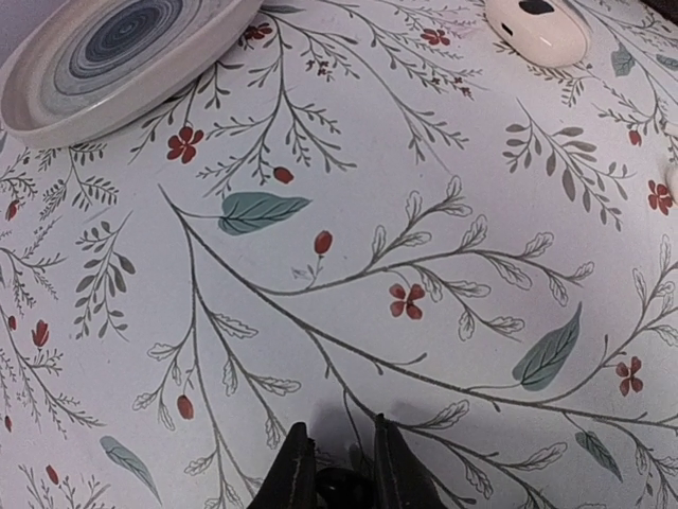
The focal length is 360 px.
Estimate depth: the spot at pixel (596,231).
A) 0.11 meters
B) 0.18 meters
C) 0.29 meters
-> A
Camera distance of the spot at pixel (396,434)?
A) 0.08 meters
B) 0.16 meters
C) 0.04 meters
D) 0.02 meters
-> A
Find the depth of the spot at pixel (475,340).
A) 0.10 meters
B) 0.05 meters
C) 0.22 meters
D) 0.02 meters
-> A
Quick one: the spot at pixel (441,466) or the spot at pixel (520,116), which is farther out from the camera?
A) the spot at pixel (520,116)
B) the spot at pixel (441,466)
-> A
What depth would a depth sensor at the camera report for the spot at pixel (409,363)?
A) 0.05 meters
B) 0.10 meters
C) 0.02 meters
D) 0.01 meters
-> B
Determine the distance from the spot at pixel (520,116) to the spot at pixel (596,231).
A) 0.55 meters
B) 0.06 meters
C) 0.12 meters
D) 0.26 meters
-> B
